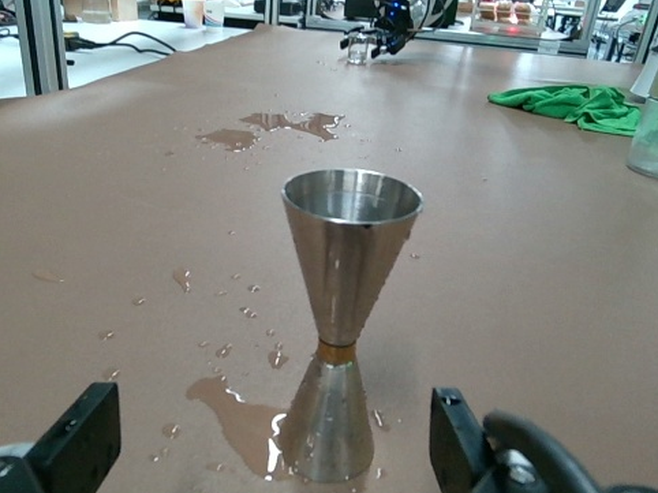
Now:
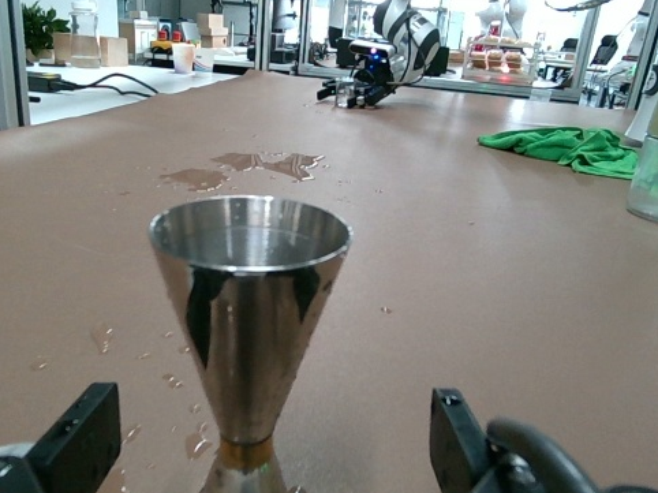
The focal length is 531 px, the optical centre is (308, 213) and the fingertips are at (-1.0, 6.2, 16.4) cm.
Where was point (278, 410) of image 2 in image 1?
[363, 323]
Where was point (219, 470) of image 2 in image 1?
[317, 366]
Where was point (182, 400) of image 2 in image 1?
[259, 327]
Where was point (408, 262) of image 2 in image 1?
[430, 215]
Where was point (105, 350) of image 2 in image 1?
[188, 289]
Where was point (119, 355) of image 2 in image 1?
[201, 293]
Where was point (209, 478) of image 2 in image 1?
[308, 373]
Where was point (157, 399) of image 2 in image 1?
[240, 326]
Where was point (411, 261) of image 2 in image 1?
[432, 214]
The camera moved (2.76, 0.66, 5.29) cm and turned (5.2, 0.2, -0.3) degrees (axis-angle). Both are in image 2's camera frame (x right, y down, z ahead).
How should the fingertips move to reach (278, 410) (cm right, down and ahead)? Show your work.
In image 1: (363, 323)
Lens distortion: small
Corrected for the turn = (363, 323) rotated by (-5.2, -0.2, 0.3) degrees = (362, 375)
Shift in x = 362 - 278 = 84 px
Pixels from centre = 362 - 308 = 54 px
Depth = (focal length × move right - pixels from centre × move ahead) / shift = (531 × 2.76 - 54 × 5.29) / 84 = (1465.56 - 285.66) / 84 = 1179.9 / 84 = 14.0 cm
Right of the camera = (x - centre x) × depth / focal length = (278 - 308) × 14.0 / 531 = -0.8 cm
Down from the camera = (y - centre y) × depth / focal length = (410 - 213) × 14.0 / 531 = 5.2 cm
From the fingertips = (right, down, depth) - fingertips = (-0.8, 5.2, 14.0) - (-1.0, 6.2, 16.4) = (0.2, -1.0, -2.4) cm
Between the fingers? maybe
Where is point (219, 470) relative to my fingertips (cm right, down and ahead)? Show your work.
In image 1: (317, 366)
Lens distortion: small
Corrected for the turn = (317, 366) rotated by (-5.2, -0.2, 0.3) degrees = (314, 420)
Shift in x = 314 - 219 = 95 px
Pixels from centre = 314 - 308 = 6 px
Depth = (focal length × move right - pixels from centre × move ahead) / shift = (531 × 2.76 - 6 × 5.29) / 95 = (1465.56 - 31.74) / 95 = 1433.82 / 95 = 15.1 cm
Right of the camera = (x - centre x) × depth / focal length = (219 - 308) × 15.1 / 531 = -2.5 cm
Down from the camera = (y - centre y) × depth / focal length = (470 - 213) × 15.1 / 531 = 7.3 cm
From the fingertips = (right, down, depth) - fingertips = (-2.5, 7.3, 15.1) - (-1.0, 6.2, 16.4) = (-1.5, 1.1, -1.3) cm
Between the fingers? maybe
